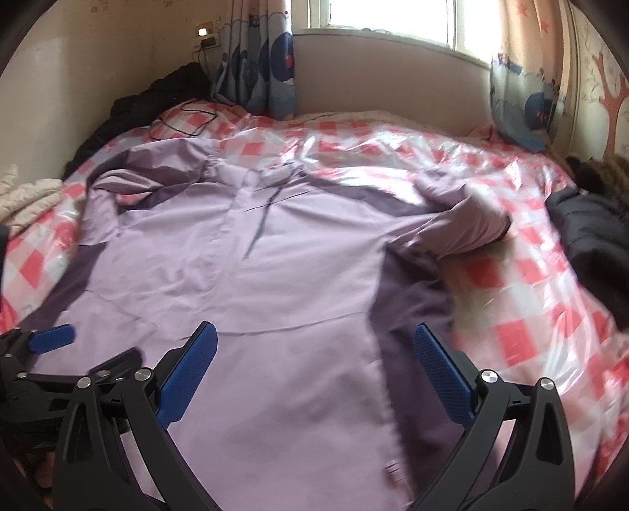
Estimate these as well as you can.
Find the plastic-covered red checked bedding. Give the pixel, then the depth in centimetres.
(515, 338), 20.0 centimeters
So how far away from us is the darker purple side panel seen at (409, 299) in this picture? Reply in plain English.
I'd say 22.7 centimeters.
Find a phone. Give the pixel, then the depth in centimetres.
I can't answer that: there isn't a phone in the photo.
